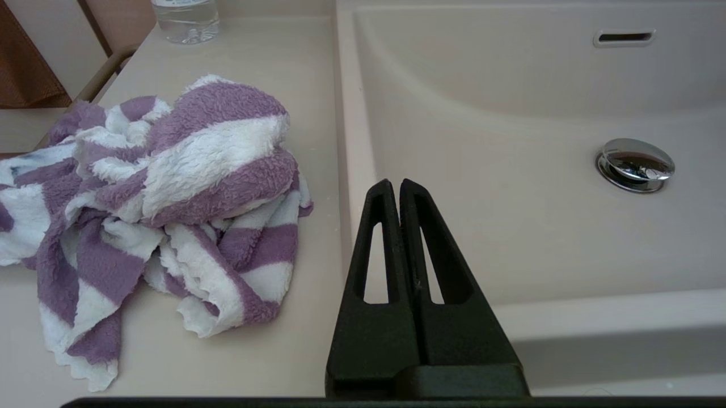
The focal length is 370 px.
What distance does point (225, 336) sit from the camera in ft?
0.63

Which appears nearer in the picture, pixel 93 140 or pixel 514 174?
pixel 93 140

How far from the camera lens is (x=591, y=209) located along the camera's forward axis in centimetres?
34.8

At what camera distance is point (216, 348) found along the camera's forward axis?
0.616 ft

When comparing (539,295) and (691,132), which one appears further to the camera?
(691,132)

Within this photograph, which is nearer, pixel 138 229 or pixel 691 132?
pixel 138 229

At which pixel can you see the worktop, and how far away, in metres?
(238, 51), 0.426 metres

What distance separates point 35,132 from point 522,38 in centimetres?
72.1

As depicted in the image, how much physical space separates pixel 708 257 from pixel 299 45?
45.6 cm

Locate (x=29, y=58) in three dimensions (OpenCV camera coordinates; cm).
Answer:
(-45.2, -20.5, 49.4)

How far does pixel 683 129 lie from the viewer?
1.348ft

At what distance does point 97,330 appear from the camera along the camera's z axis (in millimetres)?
183

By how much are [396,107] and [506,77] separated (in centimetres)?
14.0

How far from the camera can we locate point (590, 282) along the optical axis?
0.974ft

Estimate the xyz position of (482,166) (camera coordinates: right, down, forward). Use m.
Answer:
(0.123, -0.044, 0.380)

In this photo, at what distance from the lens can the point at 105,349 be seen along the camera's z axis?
0.583ft

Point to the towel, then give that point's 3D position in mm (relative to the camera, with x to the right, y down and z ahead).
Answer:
(165, 193), at (-95, -8, 176)

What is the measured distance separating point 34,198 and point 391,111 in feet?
0.97

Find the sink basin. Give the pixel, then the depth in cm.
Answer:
[510, 102], 43.4 cm

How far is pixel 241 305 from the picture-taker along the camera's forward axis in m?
0.18
